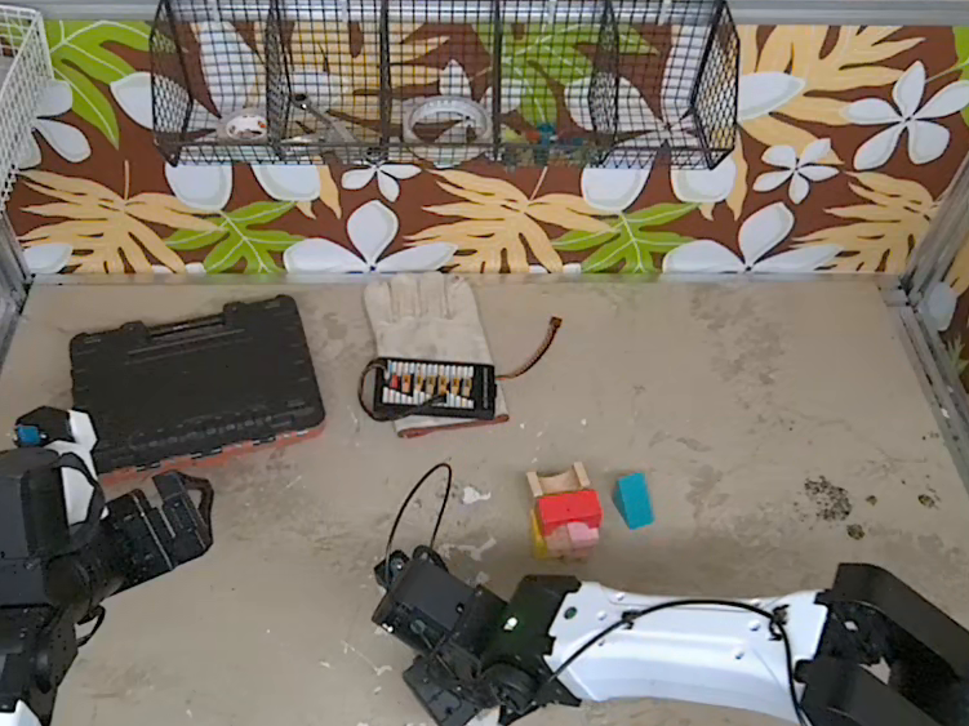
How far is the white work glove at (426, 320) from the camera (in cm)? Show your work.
Actual size ≈ 13.4 cm
Opposite edges: (372, 320), (480, 320)
Size in pixels = 480 − 372 = 108 px
Focal length ≈ 950 px
Distance from the camera = focal length × actual size ÷ size in pixels = 950 × 13.4 ÷ 108 = 117.9 cm
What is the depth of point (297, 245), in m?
1.229
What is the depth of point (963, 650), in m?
0.500
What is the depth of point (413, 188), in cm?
114.9
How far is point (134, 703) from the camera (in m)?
0.888
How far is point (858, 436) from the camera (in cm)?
107.6
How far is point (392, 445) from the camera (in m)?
1.065
